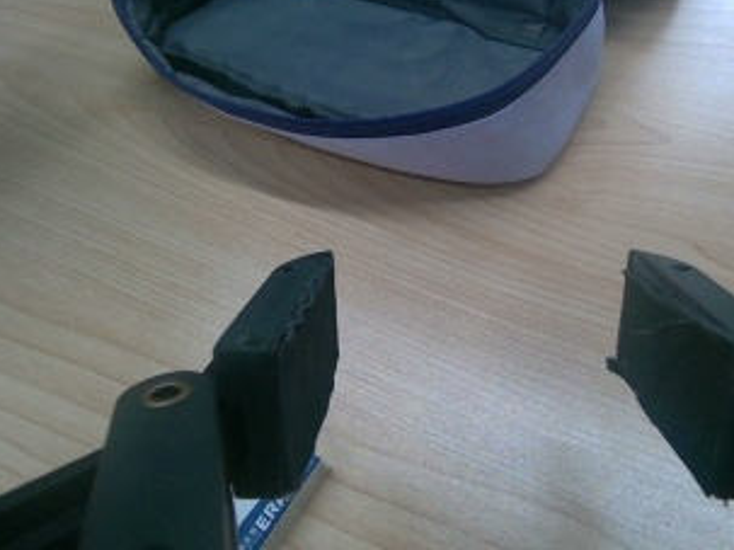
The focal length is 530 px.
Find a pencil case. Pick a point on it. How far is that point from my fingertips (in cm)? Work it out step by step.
Where the fingertips would meet: pixel (476, 289), depth: about 11.2 cm
Pencil case: pixel (422, 71), depth: about 23.7 cm
Forward = object depth - fingertip depth = 23.7 - 11.2 = 12.5 cm
Right of the fingertips: about -1.4 cm
Down from the fingertips: about -9.1 cm
Total distance = sqrt(forward^2 + right^2 + down^2) = sqrt(12.5^2 + (-1.4)^2 + (-9.1)^2) = 15.5 cm
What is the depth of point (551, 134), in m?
0.193
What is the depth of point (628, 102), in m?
0.223
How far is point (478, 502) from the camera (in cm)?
14.1
